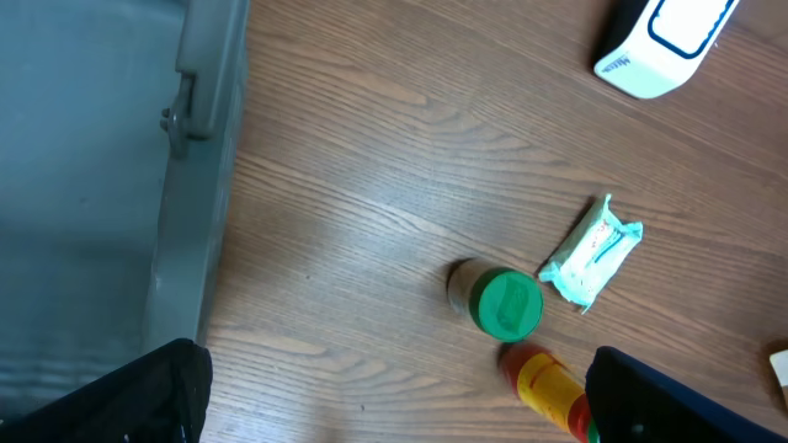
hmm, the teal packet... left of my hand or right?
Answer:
right
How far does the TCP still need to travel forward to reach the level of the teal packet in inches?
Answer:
12.1 inches
